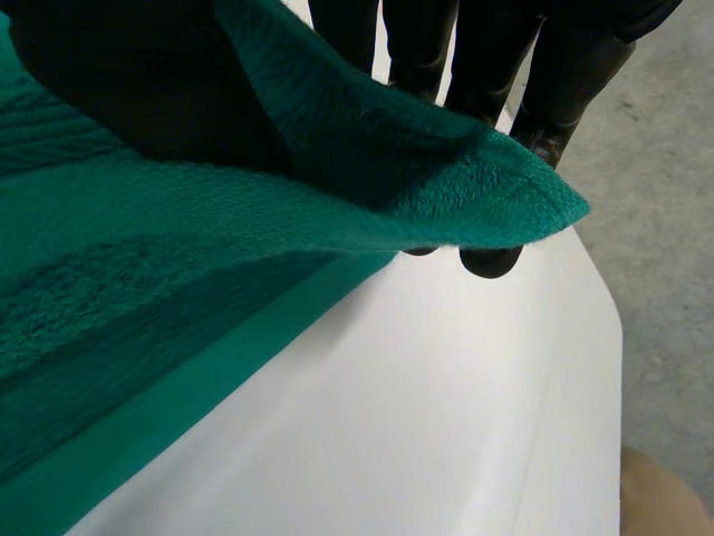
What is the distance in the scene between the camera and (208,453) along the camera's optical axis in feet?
0.443

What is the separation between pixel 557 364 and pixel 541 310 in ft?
0.147

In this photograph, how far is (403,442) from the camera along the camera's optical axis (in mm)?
194

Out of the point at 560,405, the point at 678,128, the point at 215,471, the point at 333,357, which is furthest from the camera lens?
the point at 678,128

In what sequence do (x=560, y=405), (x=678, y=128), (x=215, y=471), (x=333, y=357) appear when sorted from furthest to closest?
1. (x=678, y=128)
2. (x=560, y=405)
3. (x=333, y=357)
4. (x=215, y=471)

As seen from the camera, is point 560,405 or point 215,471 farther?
point 560,405

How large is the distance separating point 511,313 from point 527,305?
34mm

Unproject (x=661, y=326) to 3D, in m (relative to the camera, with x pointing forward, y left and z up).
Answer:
(0.554, -0.392, -0.079)

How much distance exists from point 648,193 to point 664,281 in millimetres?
114

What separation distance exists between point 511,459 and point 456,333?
0.258 feet

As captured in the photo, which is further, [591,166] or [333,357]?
[591,166]

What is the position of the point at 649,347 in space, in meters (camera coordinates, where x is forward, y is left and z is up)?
(0.572, -0.390, -0.109)

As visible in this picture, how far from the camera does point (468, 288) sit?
0.288 meters

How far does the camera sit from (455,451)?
21.8 cm

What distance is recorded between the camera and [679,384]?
1.883ft

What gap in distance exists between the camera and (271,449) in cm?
14.9

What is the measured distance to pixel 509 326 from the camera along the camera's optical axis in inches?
12.21

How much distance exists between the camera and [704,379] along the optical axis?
55.7 cm

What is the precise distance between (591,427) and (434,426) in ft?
0.726

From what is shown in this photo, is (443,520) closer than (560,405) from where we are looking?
Yes

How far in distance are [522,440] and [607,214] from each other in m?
0.370

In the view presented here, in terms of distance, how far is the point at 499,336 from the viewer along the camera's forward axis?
0.962 ft

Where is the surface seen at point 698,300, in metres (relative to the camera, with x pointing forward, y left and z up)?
(0.521, -0.414, -0.044)
